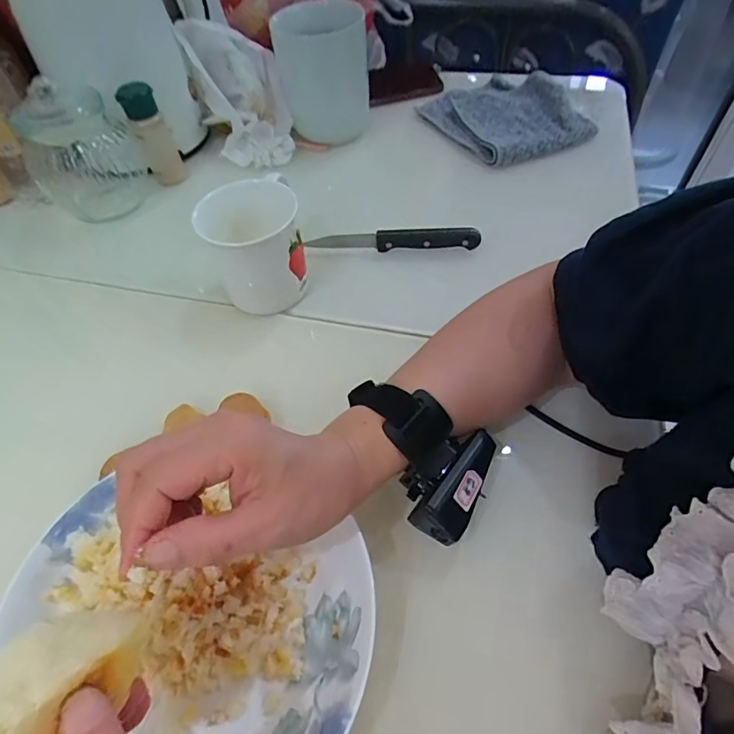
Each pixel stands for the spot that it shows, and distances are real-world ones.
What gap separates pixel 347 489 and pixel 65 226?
567 mm

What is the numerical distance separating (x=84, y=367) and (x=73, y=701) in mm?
365

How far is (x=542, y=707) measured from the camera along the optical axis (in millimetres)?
251

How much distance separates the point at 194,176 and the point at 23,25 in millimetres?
210

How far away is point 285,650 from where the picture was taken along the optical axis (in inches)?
10.07

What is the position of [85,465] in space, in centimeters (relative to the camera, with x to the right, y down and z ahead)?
(-28.4, 10.0, 46.7)

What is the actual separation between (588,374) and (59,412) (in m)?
0.475

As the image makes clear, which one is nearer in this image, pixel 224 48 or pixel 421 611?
pixel 421 611

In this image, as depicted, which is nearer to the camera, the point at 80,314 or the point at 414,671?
the point at 414,671

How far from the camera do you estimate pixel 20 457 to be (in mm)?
446

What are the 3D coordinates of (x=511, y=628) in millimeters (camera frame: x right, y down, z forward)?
(84, 153, 272)

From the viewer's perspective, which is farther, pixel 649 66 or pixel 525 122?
pixel 649 66

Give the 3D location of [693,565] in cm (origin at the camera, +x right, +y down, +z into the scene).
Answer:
(14.3, 8.7, 20.3)

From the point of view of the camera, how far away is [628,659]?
0.836 feet

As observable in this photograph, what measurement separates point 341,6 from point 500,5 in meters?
0.373

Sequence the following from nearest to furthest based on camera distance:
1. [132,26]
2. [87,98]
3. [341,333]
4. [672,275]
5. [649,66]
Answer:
[672,275], [341,333], [87,98], [132,26], [649,66]

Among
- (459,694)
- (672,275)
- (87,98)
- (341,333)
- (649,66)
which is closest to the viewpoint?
(672,275)

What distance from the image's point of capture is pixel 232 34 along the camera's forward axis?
1.831ft

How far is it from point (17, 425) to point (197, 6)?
536 mm

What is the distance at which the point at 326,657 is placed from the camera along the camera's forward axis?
0.250 m

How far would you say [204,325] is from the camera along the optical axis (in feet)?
1.470

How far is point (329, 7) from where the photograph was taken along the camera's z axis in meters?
0.529

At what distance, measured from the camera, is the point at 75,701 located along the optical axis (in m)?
0.161
